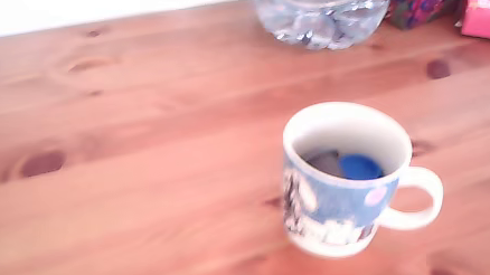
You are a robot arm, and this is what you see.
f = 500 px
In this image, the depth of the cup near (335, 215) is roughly 32.3 cm.
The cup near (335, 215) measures 10.1 cm across.
